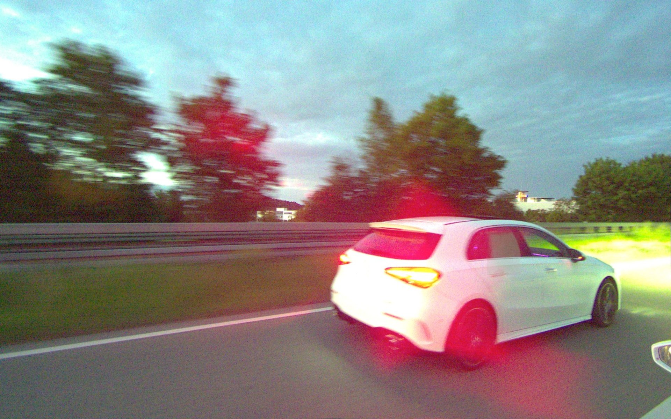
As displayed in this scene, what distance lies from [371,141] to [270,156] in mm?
7352

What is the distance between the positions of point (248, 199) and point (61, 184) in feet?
29.5

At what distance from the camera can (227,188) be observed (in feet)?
65.5

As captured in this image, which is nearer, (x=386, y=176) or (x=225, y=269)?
(x=225, y=269)

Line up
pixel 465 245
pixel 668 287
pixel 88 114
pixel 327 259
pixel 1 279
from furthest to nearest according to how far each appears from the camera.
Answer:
pixel 88 114, pixel 668 287, pixel 1 279, pixel 465 245, pixel 327 259

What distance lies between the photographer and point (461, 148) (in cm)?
2615

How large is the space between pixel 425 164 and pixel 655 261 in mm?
16788

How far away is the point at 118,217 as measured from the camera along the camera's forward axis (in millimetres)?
16994

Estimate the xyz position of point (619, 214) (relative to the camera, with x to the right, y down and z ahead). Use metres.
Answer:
(37.69, 0.37, 46.14)

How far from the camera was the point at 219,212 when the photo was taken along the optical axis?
64.1 ft

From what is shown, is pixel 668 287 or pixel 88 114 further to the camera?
pixel 88 114

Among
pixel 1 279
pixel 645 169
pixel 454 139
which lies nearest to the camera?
pixel 1 279

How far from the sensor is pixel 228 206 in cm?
1976

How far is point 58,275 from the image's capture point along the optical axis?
567 cm

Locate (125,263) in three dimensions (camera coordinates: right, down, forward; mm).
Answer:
(-4040, 936, 6559)

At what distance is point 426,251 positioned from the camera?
129 inches

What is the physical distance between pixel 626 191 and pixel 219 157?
50334 mm

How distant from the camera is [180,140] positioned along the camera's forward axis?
21473mm

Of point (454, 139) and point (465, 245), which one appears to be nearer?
point (465, 245)

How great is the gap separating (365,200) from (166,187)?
12.9m

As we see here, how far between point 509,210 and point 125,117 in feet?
108

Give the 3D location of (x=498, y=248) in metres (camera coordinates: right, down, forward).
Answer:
(1.75, 0.37, 3.74)

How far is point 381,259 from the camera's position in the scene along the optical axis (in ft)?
9.41
